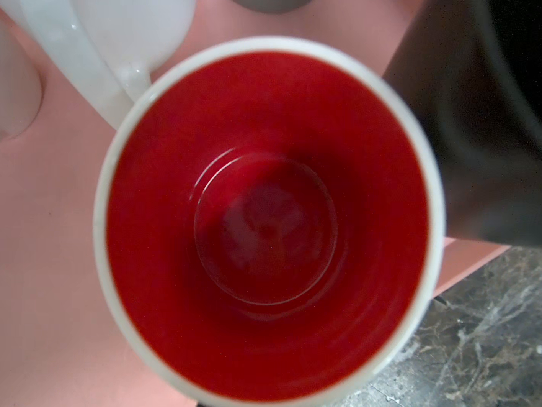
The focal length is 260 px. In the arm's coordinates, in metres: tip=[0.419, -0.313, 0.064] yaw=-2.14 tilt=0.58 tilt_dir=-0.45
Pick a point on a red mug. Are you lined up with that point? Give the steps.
Red mug: at (270, 212)
Where the gripper would land: (257, 331)
Gap right in the image ≈ 0.007 m
Gap up in the image ≈ 0.059 m
Image right, in the arm's axes = (cos(yaw), sin(yaw)) = (cos(-2.14), sin(-2.14)) = (-0.539, -0.842)
Image up, in the arm's axes = (-sin(yaw), cos(yaw)) = (0.842, -0.539)
Move = gap right · image right + gap up · image up = 0.007 · (-0.539, -0.842) + 0.059 · (0.842, -0.539) = (0.046, -0.038) m
Goal = tip + move = (0.419, -0.313) + (0.046, -0.038) = (0.465, -0.351) m
Distance to move = √(0.046² + (-0.038)²) = 0.060 m
Lined up (within 0.02 m)? 0.060 ≥ 0.02, so no
